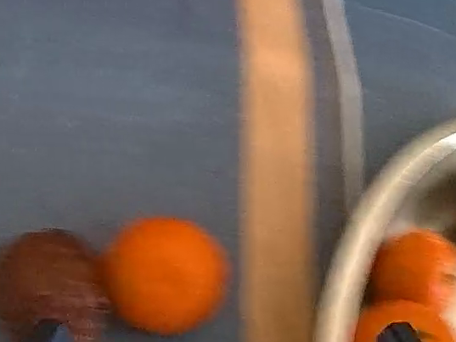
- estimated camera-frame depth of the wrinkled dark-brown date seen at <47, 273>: 5 in
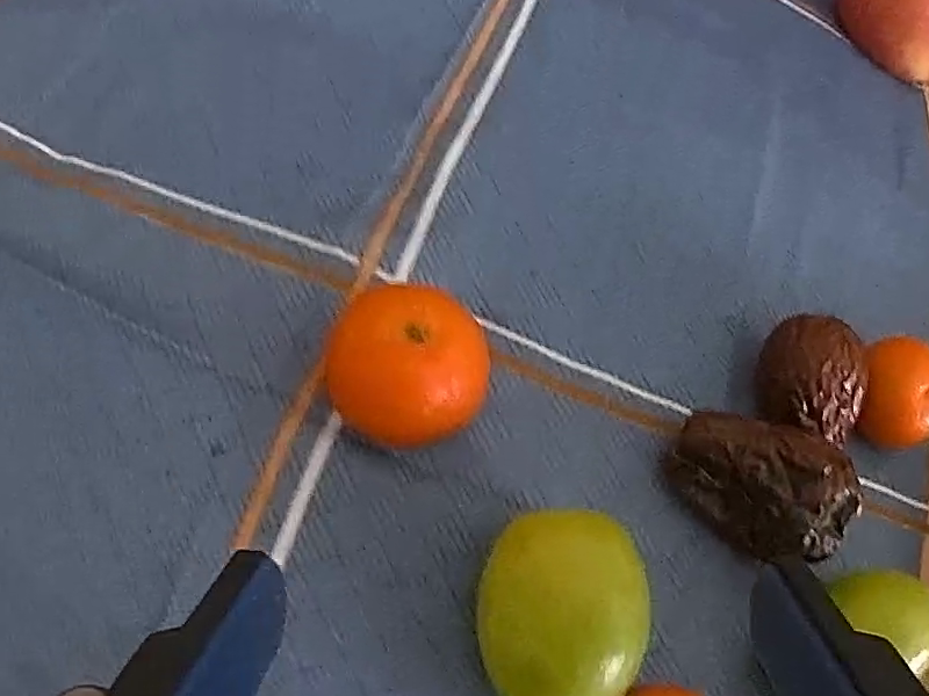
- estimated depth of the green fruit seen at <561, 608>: 6 in
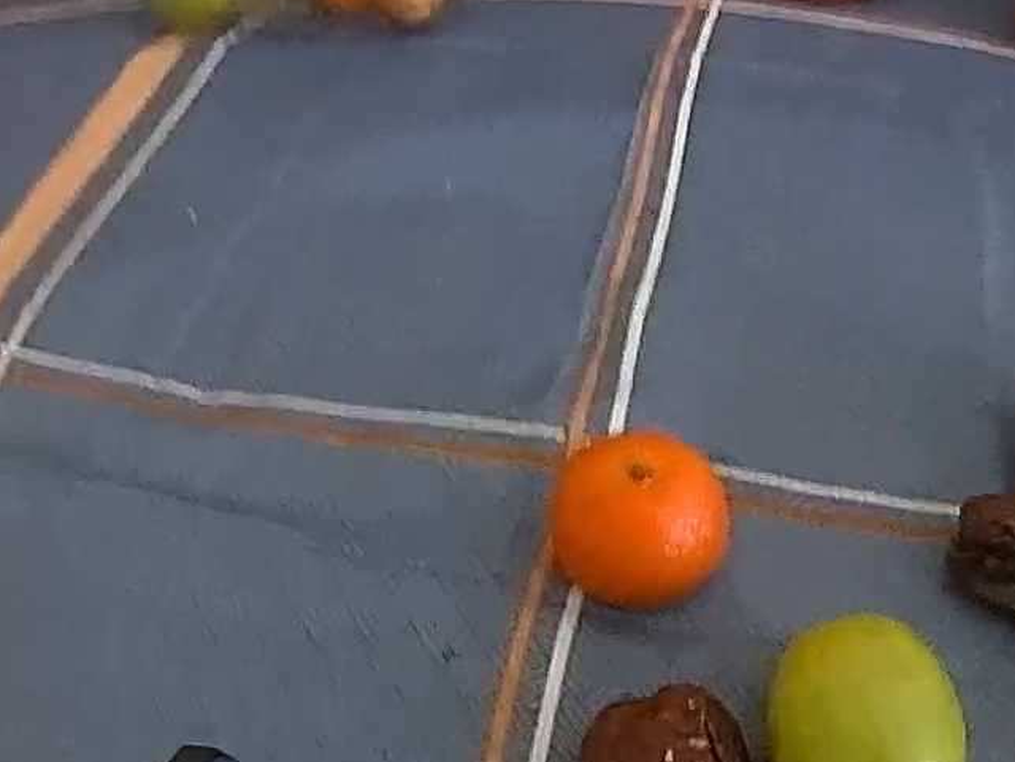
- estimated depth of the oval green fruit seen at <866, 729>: 7 in
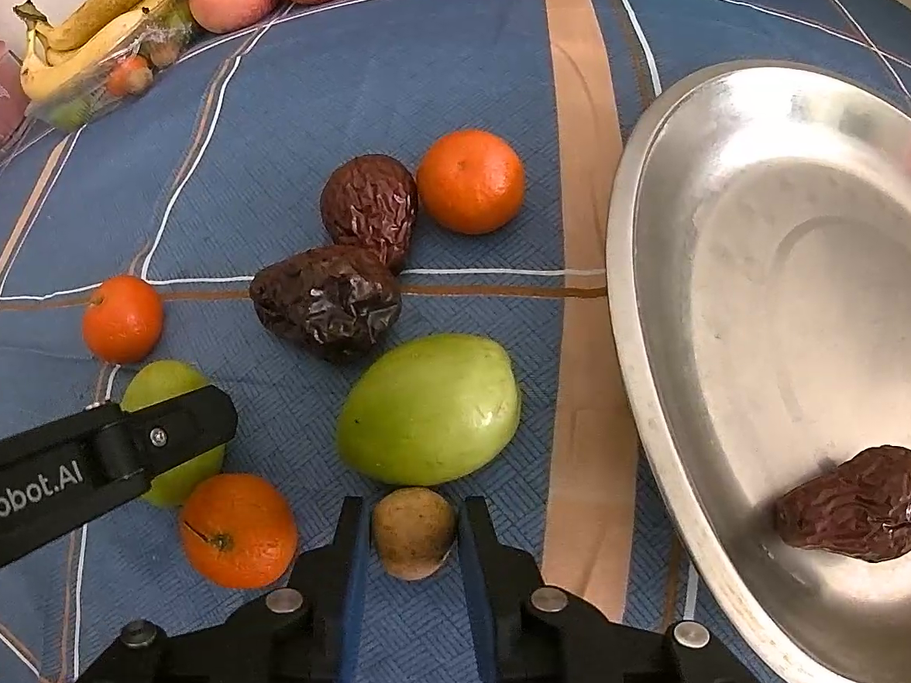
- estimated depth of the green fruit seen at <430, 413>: 4 in
